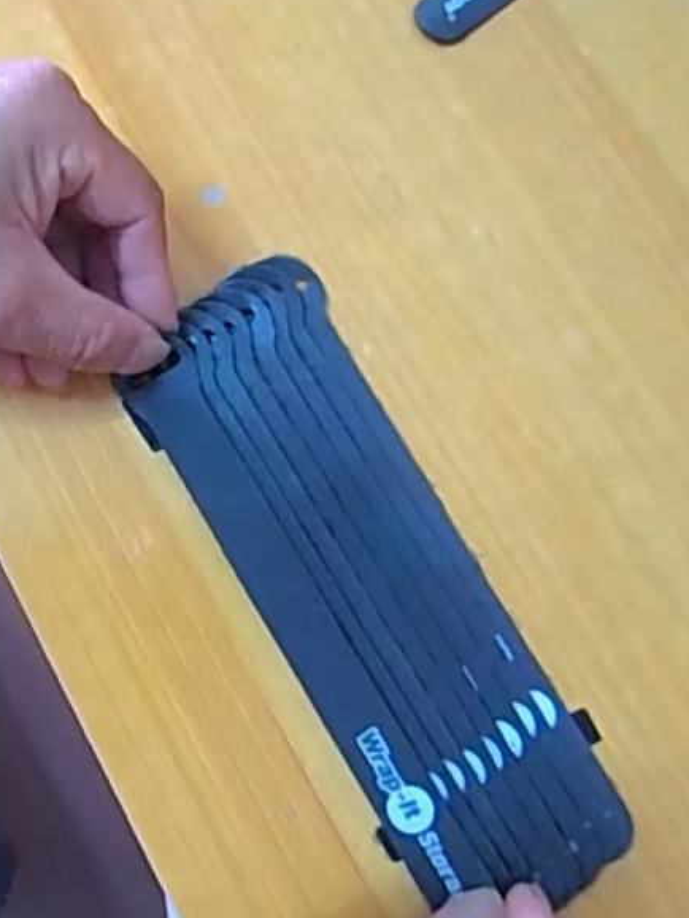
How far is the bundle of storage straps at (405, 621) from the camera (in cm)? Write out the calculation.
Endpoints: (195, 300), (565, 905)
Real size ≈ 21.3 cm
Size in pixels = √((565 - 195)² + (905 - 300)²) = 709 px
Focal length ≈ 980 px
Depth = focal length × real size / size in pixels = 980 × 21.3 / 709 = 29.4 cm
